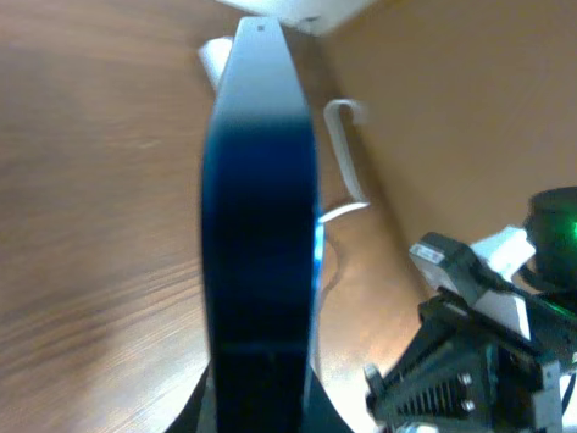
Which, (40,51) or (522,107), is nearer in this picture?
(40,51)

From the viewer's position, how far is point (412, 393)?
10.42 inches

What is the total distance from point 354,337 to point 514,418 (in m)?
0.387

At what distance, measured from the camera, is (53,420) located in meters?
0.268

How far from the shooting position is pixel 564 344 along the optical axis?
0.856 feet

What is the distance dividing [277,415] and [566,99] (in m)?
0.872

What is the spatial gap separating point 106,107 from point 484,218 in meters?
0.766

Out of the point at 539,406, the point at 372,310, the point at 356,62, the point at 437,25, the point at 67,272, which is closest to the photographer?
the point at 539,406

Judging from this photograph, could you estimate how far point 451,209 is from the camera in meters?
0.897

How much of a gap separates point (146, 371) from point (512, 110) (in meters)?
0.791

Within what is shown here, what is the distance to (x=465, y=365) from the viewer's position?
0.255 meters

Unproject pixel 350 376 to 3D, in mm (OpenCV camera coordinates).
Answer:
(91, 235, 587)

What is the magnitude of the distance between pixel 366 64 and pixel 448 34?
0.600ft

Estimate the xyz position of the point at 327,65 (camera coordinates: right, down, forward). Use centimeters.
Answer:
(9.2, -36.2, 95.5)

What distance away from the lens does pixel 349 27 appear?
94.8 cm

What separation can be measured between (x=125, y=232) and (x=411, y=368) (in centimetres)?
27.1

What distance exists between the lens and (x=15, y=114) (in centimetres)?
31.9

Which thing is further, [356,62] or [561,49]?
[356,62]

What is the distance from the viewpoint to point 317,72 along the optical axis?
0.892m

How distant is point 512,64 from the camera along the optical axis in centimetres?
77.5

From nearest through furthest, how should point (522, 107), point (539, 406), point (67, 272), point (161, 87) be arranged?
1. point (539, 406)
2. point (67, 272)
3. point (161, 87)
4. point (522, 107)

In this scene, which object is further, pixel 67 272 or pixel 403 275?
pixel 403 275

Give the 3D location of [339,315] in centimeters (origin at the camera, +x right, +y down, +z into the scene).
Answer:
(7.9, 15.4, 62.1)
